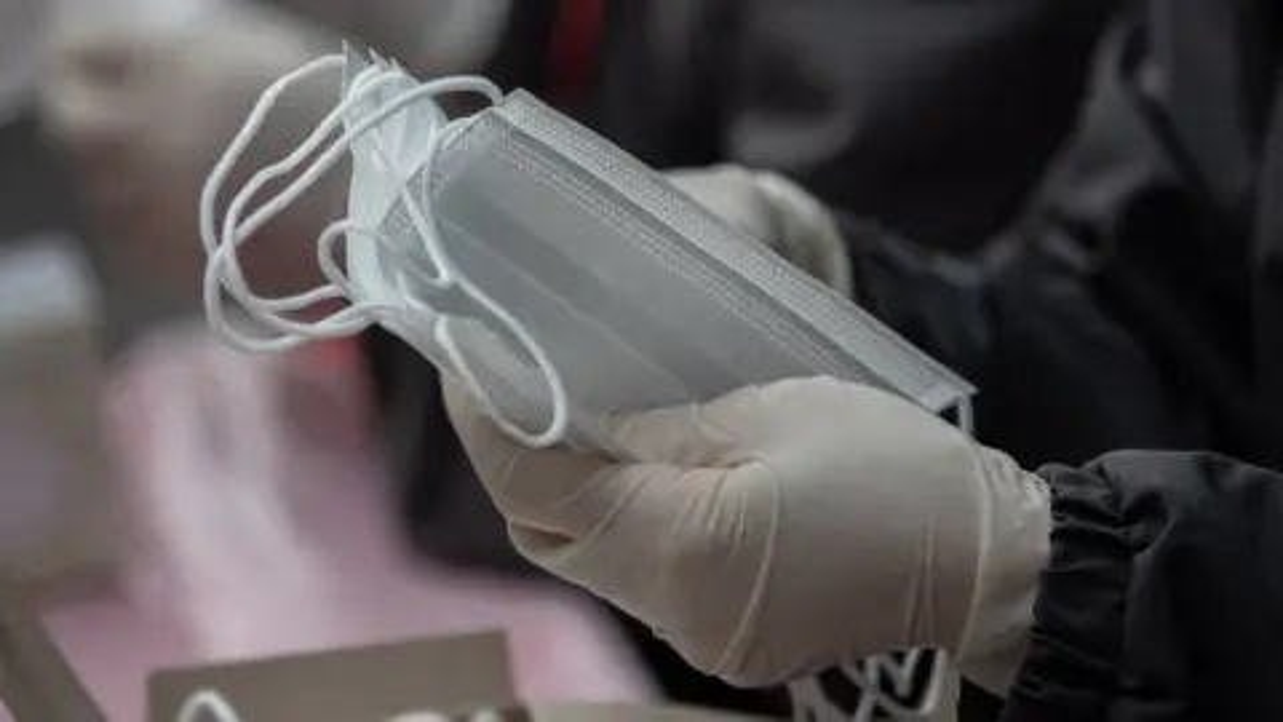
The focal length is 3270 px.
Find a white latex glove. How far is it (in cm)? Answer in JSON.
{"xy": [784, 530], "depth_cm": 92.3}
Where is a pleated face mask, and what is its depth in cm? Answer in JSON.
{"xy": [538, 266], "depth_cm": 94.1}
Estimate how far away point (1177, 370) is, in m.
1.240
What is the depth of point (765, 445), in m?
0.937
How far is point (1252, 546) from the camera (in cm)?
95.8
